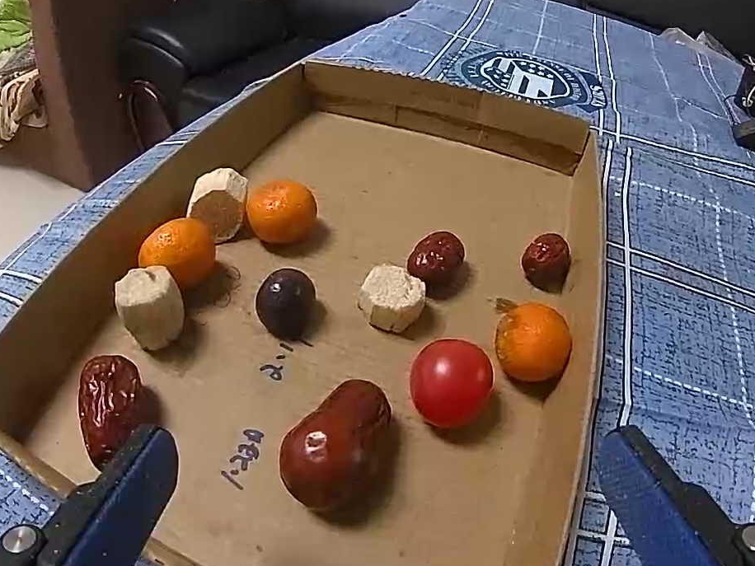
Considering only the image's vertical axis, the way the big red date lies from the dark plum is down.
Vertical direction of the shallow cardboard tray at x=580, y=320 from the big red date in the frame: up
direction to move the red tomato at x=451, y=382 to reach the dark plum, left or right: left
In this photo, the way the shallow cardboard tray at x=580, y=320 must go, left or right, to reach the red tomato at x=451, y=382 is left.
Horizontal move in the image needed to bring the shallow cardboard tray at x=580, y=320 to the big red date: left.
